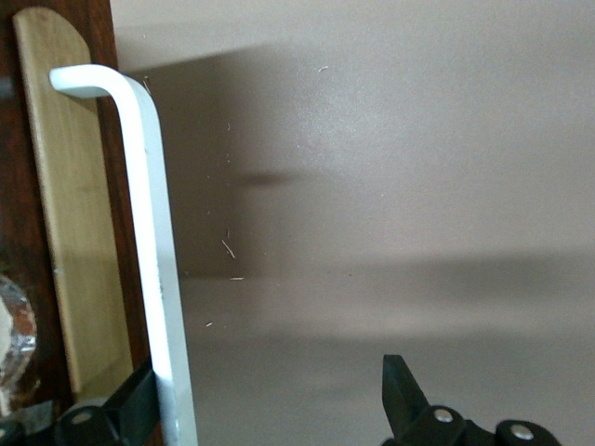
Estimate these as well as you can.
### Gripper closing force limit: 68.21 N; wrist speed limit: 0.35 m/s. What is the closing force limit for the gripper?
The gripper's closing force limit is 68.21 N.

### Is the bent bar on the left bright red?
No, the bent bar is white.

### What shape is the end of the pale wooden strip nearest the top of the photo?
The end of the strip is rounded.

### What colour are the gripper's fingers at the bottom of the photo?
Black

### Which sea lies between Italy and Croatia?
The Adriatic Sea

### Guess how far the handle @ (153, 233) is from the lens. Answer in a sentence.
The range from the camera to the handle @ (153, 233) is 0.13 m.

### Estimate the distance that separates point (7, 297) and the handle @ (153, 233). Answer in a sentence.
In the real scene, point (7, 297) and the handle @ (153, 233) are separated by 0.05 m, point to point.

